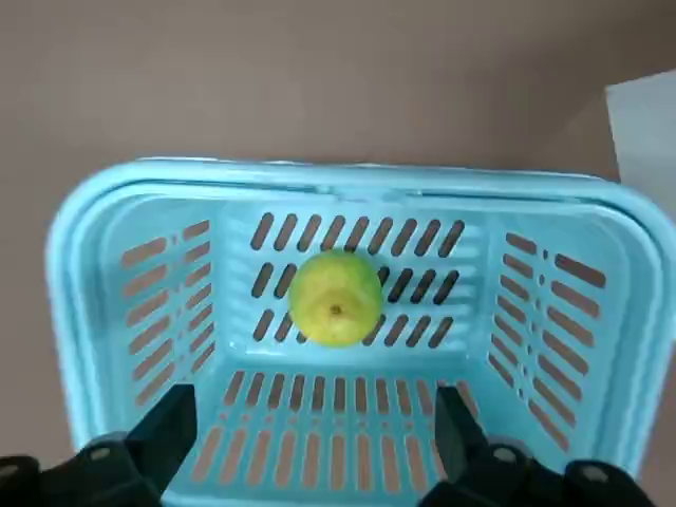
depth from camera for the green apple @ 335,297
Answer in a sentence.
Looking through the camera, the green apple @ 335,297 is about 0.326 metres away.
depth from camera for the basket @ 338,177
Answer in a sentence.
Looking through the camera, the basket @ 338,177 is about 0.193 metres away.
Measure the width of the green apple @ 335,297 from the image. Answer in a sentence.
Width-wise, the green apple @ 335,297 comes in at 0.078 metres.
